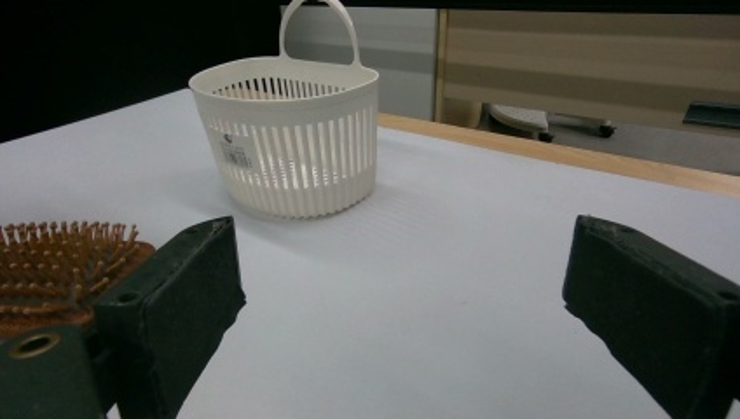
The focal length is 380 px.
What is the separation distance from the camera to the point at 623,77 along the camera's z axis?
1175 millimetres

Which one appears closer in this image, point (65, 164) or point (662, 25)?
point (65, 164)

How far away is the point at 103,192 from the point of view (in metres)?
0.361

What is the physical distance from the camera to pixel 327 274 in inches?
9.94

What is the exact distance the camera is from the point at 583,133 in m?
1.871

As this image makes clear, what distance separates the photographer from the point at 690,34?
3.406ft

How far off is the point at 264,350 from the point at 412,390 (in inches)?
3.21

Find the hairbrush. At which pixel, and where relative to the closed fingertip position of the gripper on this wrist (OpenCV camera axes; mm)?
(60, 262), offset (-203, 27, 125)

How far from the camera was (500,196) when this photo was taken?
32.6cm

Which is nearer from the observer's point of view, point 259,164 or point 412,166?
point 259,164

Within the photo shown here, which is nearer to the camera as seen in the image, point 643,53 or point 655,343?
point 655,343

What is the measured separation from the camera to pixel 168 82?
4.758ft

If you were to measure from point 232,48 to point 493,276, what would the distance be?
160.0 cm

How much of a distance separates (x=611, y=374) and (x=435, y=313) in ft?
0.297

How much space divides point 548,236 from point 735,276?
107 mm

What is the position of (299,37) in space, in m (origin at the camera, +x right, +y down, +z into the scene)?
(-0.313, -0.773, 1.702)

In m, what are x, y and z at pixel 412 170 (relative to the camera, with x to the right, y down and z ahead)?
(0.043, -0.038, 0.375)

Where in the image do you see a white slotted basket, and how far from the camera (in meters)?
(287, 140), 0.265 meters

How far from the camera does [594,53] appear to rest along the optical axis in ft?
3.867
